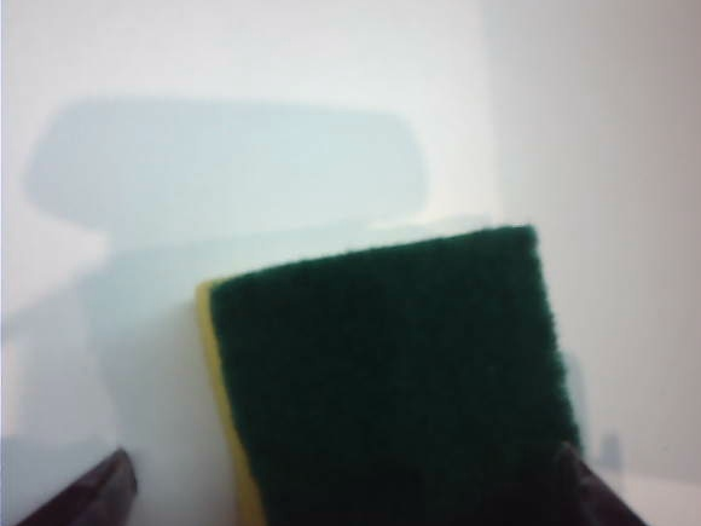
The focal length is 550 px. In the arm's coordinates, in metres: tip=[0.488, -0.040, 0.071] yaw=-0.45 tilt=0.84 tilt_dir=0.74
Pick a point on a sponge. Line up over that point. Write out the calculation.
Sponge: at (387, 383)
Going straight down, the gripper lands at: (343, 471)
Error right in the picture ≈ 0.006 m
Error up in the picture ≈ 0.014 m
Picture right, in the arm's axes = (cos(yaw), sin(yaw)) = (cos(-0.45), sin(-0.45)) = (0.900, -0.435)
Picture up, in the arm's axes = (-sin(yaw), cos(yaw)) = (0.435, 0.900)
Move = error right * picture right + error up * picture up = 0.006 * (0.900, -0.435) + 0.014 * (0.435, 0.900) = (0.011, 0.010) m
Target = tip + move = (0.488, -0.040) + (0.011, 0.010) = (0.499, -0.030) m
Length of the move = sqrt(0.011^2 + 0.010^2) = 0.015 m
Lined up to begin with (within 0.02 m)? 0.015 < 0.02, so yes
